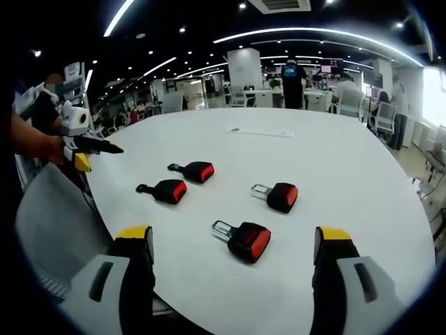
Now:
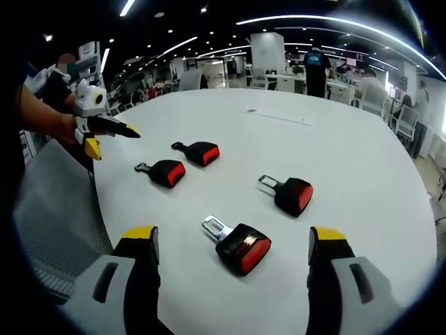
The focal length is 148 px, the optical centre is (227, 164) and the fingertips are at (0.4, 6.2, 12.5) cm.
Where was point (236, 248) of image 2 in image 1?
[245, 240]
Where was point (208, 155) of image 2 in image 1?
[204, 173]
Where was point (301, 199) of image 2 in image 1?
[289, 198]
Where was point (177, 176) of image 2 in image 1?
[180, 193]
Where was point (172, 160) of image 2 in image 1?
[173, 180]
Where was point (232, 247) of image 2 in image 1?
[241, 240]
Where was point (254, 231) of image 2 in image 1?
[256, 226]
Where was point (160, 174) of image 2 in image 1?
[163, 193]
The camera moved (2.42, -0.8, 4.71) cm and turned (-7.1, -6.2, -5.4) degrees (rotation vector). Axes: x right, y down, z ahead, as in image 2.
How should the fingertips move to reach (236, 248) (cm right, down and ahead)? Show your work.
In image 1: (245, 240)
Lens distortion: large, but it mostly cancels out here
With the camera's turn undone = (245, 240) rotated by (7.1, 6.2, 5.4) degrees = (254, 221)
Parallax in y = 221 - 248 = -27 px
Pixels from centre = 221 - 164 = 57 px
Depth = (focal length * move down - pixels from centre * move ahead) / parallax = (148 * (-0.8) - 57 * 4.71) / (-27) = (-118.4 - 268.47) / (-27) = -386.87 / (-27) = 14.3 cm
Right of the camera ≈ 0.9 cm
Down from the camera ≈ 9.3 cm
From the fingertips = (right, down, depth) - fingertips = (0.9, 9.3, 14.3) - (0.4, 6.2, 12.5) = (0.5, 3.1, 1.8) cm
Between the fingers? no
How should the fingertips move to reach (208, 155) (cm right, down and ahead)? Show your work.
In image 1: (204, 173)
Lens distortion: too large to triangulate
Estimated depth ≈ 29.9 cm
Right of the camera ≈ -4.1 cm
Down from the camera ≈ -1.7 cm
From the fingertips = (right, down, depth) - fingertips = (-4.1, -1.7, 29.9) - (0.4, 6.2, 12.5) = (-4.5, -7.9, 17.4) cm
Between the fingers? no
